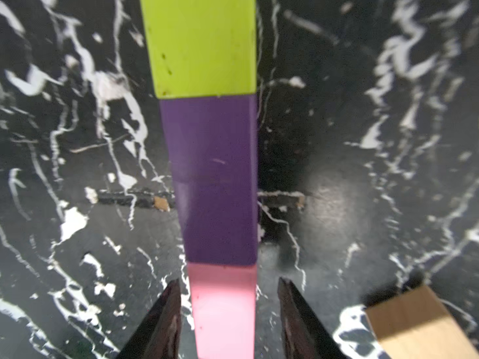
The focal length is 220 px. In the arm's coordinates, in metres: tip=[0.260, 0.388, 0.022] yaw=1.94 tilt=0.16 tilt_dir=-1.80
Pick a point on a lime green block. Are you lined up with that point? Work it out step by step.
Lime green block: pixel (196, 0)
Spot straight below the gripper: (233, 290)
Gap right in the image: about -0.009 m
Gap up in the image: about 0.098 m
Image right, in the arm's axes = (cos(yaw), sin(yaw)) = (cos(1.94), sin(1.94)) = (-0.361, 0.933)
Image up, in the arm's axes = (-sin(yaw), cos(yaw)) = (-0.933, -0.361)
Move = gap right * image right + gap up * image up = -0.009 * (-0.361, 0.933) + 0.098 * (-0.933, -0.361) = (-0.088, -0.044) m
Goal = tip + move = (0.260, 0.388) + (-0.088, -0.044) = (0.172, 0.344) m
Length of the move = sqrt((-0.088)^2 + (-0.044)^2) = 0.098 m
Lined up (within 0.02 m)? 0.098 >= 0.02, so no
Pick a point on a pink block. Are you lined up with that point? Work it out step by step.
Pink block: pixel (222, 286)
Spot straight below the gripper: (233, 290)
Gap right in the image: about -0.003 m
Gap up in the image: about 0.008 m
Image right, in the arm's axes = (cos(yaw), sin(yaw)) = (cos(1.94), sin(1.94)) = (-0.361, 0.933)
Image up, in the arm's axes = (-sin(yaw), cos(yaw)) = (-0.933, -0.361)
Move = gap right * image right + gap up * image up = -0.003 * (-0.361, 0.933) + 0.008 * (-0.933, -0.361) = (-0.006, -0.006) m
Goal = tip + move = (0.260, 0.388) + (-0.006, -0.006) = (0.254, 0.382) m
Length of the move = sqrt((-0.006)^2 + (-0.006)^2) = 0.008 m
Lined up (within 0.02 m)? 0.008 < 0.02, so yes
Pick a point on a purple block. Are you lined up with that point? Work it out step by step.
Purple block: pixel (209, 126)
Spot straight below the gripper: (233, 290)
Gap right in the image: about -0.007 m
Gap up in the image: about 0.068 m
Image right, in the arm's axes = (cos(yaw), sin(yaw)) = (cos(1.94), sin(1.94)) = (-0.361, 0.933)
Image up, in the arm's axes = (-sin(yaw), cos(yaw)) = (-0.933, -0.361)
Move = gap right * image right + gap up * image up = -0.007 * (-0.361, 0.933) + 0.068 * (-0.933, -0.361) = (-0.061, -0.031) m
Goal = tip + move = (0.260, 0.388) + (-0.061, -0.031) = (0.199, 0.357) m
Length of the move = sqrt((-0.061)^2 + (-0.031)^2) = 0.068 m
Lined up (within 0.02 m)? 0.068 >= 0.02, so no
